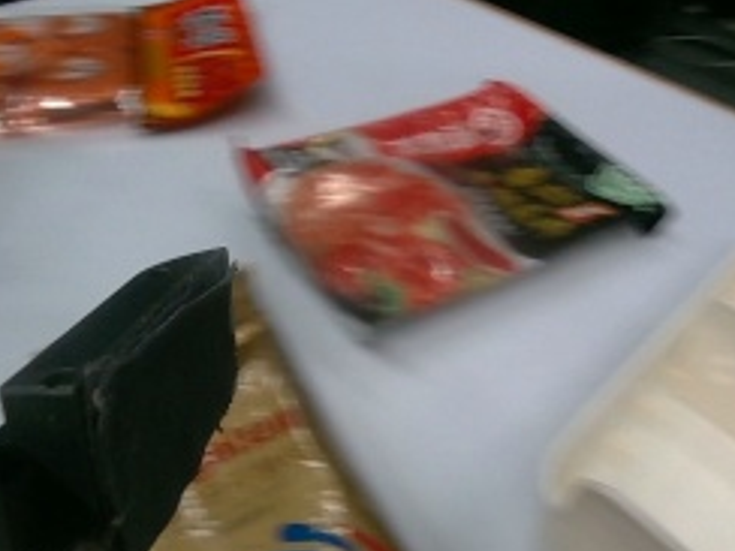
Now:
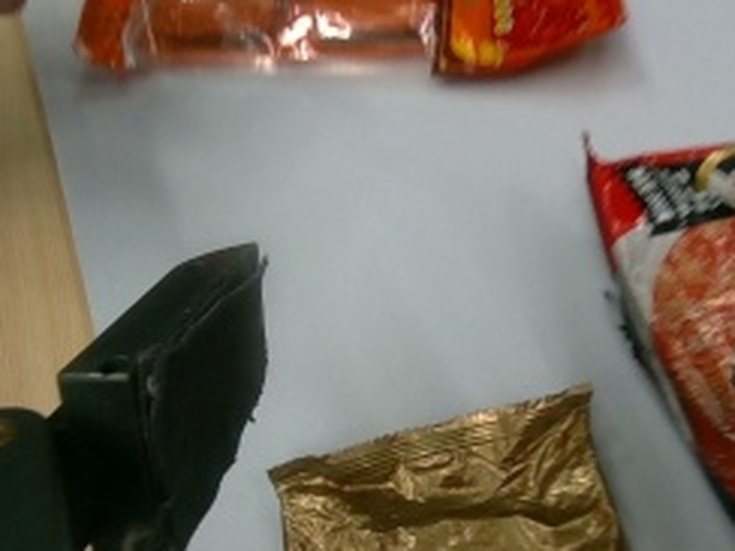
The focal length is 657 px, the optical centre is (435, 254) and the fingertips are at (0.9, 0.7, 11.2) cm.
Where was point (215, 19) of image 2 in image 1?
out of view
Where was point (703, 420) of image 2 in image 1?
[319, 261]
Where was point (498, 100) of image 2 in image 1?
[187, 139]
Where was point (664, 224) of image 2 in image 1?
[286, 174]
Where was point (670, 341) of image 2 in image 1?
[294, 231]
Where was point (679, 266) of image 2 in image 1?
[296, 194]
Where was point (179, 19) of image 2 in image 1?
out of view
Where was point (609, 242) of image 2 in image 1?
[253, 188]
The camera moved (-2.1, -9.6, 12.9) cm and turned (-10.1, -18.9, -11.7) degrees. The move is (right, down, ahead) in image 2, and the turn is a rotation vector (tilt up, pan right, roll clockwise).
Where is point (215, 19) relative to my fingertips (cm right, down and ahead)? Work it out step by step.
Match in image 1: out of view, so can't triangulate
Estimated depth: about 31.5 cm
Right of the camera = (x - centre x) * depth / focal length = (215 - 435) * 31.5 / 657 = -10.5 cm
Down from the camera = (y - centre y) * depth / focal length = (19 - 254) * 31.5 / 657 = -11.3 cm
From the fingertips = (right, down, depth) - fingertips = (-10.5, -11.3, 31.5) - (0.9, 0.7, 11.2) = (-11.4, -12.0, 20.3) cm
Between the fingers? no
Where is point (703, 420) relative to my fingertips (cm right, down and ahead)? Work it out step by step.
Match in image 1: (319, 261)
Lens distortion: small
Without the rotation = (319, 261) rotated by (10.1, 18.9, 11.7) degrees = (550, 142)
Disparity in y = 142 - 420 = -278 px
Pixels from centre = 142 - 254 = -112 px
Depth = (focal length * move down - pixels from centre * move ahead) / disparity = (657 * (-9.6) - (-112) * 12.9) / (-278) = (-6307.2 - (-1444.8)) / (-278) = -4862.4 / (-278) = 17.5 cm
Right of the camera = (x - centre x) * depth / focal length = (703 - 435) * 17.5 / 657 = 7.1 cm
Down from the camera = (y - centre y) * depth / focal length = (420 - 254) * 17.5 / 657 = 4.4 cm
From the fingertips = (right, down, depth) - fingertips = (7.1, 4.4, 17.5) - (0.9, 0.7, 11.2) = (6.2, 3.7, 6.3) cm
Between the fingers? no
